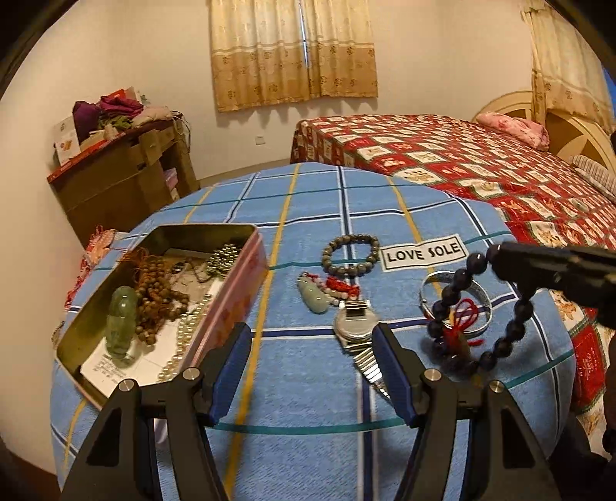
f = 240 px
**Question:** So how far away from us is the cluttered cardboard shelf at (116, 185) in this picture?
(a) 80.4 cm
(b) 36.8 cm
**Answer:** a

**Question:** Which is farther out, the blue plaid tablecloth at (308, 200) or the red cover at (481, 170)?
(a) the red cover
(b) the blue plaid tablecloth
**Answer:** a

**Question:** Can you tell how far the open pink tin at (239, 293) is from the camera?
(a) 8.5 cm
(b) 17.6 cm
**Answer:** b

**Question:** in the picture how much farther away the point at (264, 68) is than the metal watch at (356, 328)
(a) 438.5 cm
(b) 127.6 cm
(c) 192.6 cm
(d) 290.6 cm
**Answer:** b

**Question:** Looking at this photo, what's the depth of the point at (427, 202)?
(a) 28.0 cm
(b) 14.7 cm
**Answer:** a

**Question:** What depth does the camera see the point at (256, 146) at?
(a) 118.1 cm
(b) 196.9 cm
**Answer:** b

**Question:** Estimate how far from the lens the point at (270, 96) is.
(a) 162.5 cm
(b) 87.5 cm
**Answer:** a

